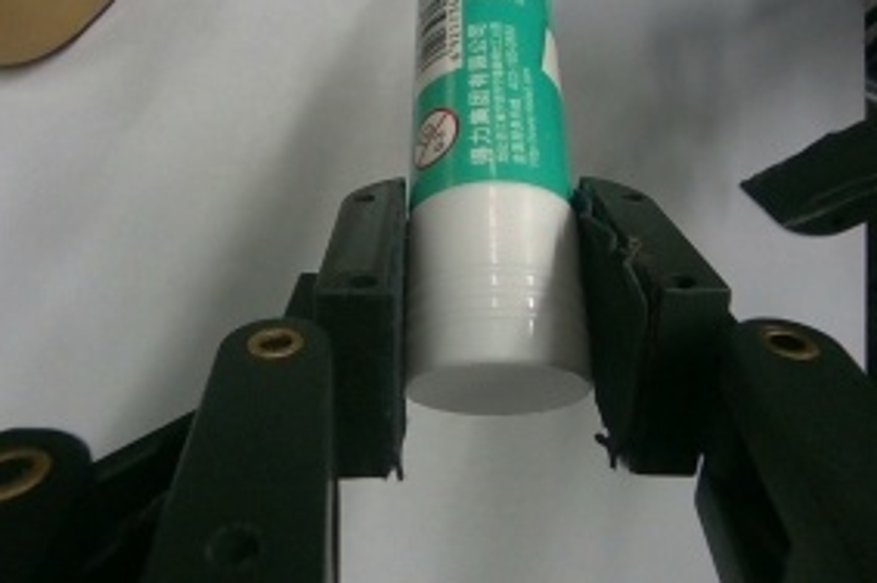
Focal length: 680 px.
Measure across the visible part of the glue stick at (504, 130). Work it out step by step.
Physical size: about 2.0 cm
Edges: (413, 130), (562, 130)
Size in pixels = 562 - 413 = 149 px
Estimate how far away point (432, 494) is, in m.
0.178
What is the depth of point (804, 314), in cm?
23.0
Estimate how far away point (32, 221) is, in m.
0.189
